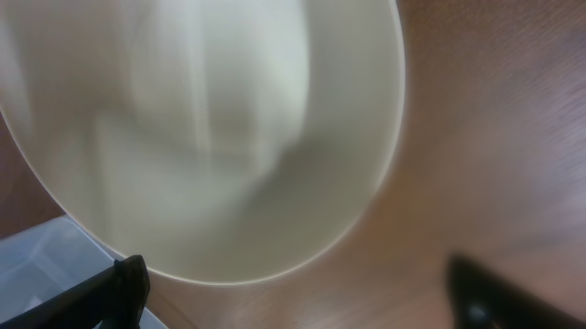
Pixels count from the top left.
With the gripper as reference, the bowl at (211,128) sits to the left.
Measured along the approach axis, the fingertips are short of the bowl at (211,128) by 10.5 cm.
